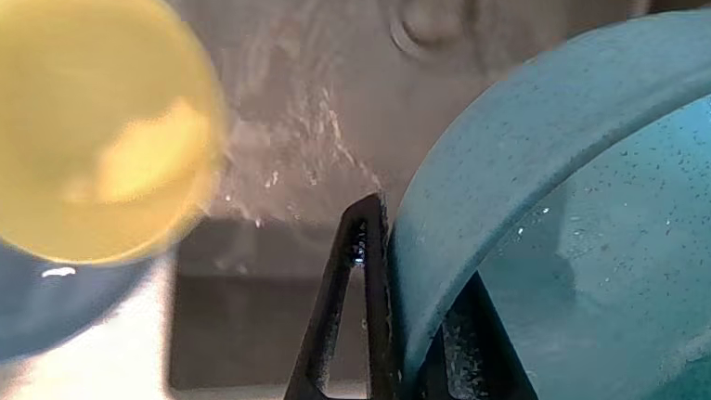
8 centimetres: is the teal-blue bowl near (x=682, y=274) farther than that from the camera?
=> Yes
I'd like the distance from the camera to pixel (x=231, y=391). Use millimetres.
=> Around 355 millimetres.
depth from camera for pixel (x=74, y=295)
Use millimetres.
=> It's 295 millimetres away.
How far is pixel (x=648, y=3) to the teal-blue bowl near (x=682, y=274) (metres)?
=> About 0.60 metres.
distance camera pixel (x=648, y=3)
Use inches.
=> Maybe 26 inches.
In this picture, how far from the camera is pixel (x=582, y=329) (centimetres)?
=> 17 centimetres or so.
